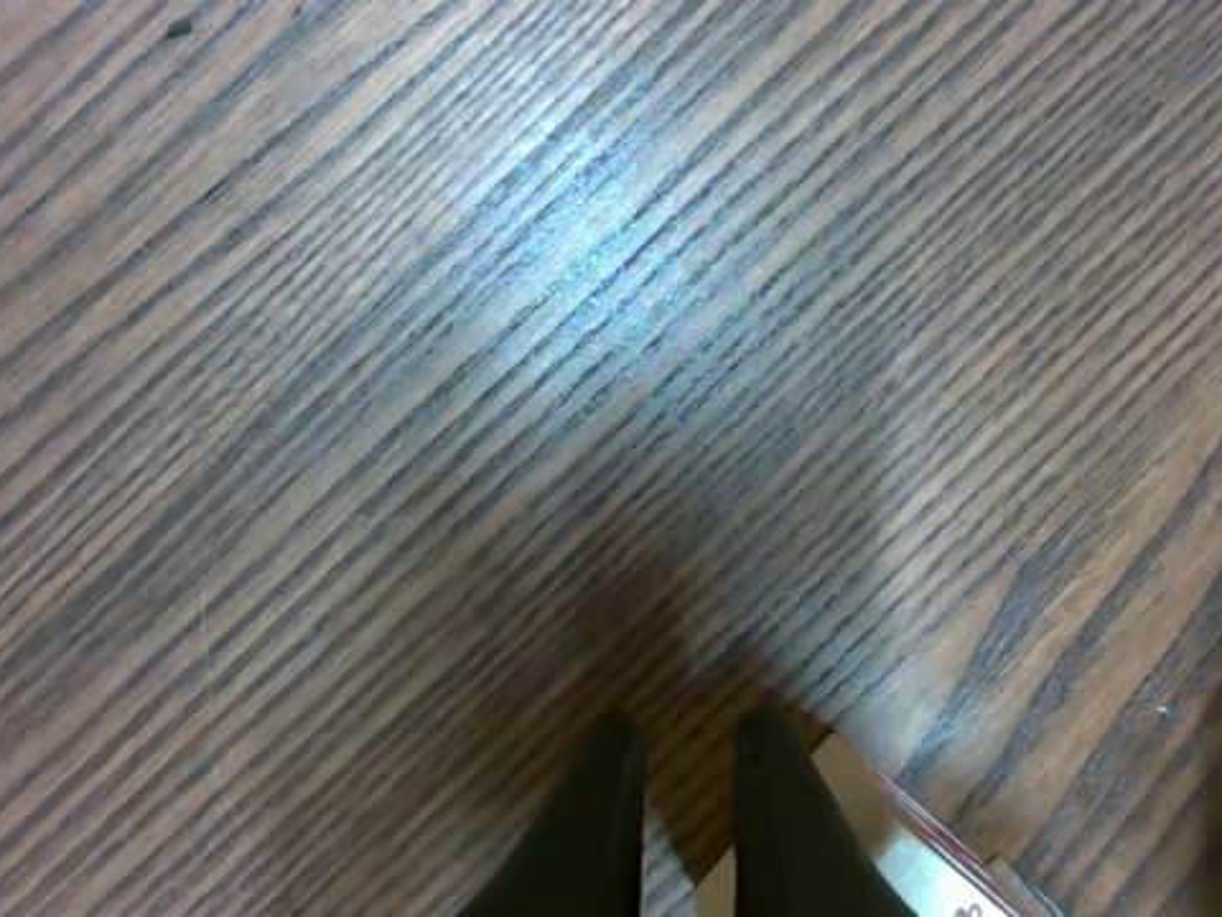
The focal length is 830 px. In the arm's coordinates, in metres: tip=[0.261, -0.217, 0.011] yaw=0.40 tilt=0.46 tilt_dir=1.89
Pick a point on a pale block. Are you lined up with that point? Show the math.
Pale block: at (933, 857)
Going straight down, the gripper lands at: (667, 703)
Gap right in the picture ≈ 0.035 m
Gap up in the picture ≈ -0.018 m
Picture right, in the arm's axes = (cos(yaw), sin(yaw)) = (cos(0.40), sin(0.40)) = (0.921, 0.389)
Picture up, in the arm's axes = (-sin(yaw), cos(yaw)) = (-0.389, 0.921)
Move = gap right × picture right + gap up × picture up = 0.035 × (0.921, 0.389) + (-0.018) × (-0.389, 0.921) = (0.039, -0.003) m
New position = tip + move = (0.261, -0.217) + (0.039, -0.003) = (0.300, -0.220) m
Length of the move = √(0.039² + (-0.003)²) = 0.039 m
Lined up (within 0.02 m)? 0.039 ≥ 0.02, so no
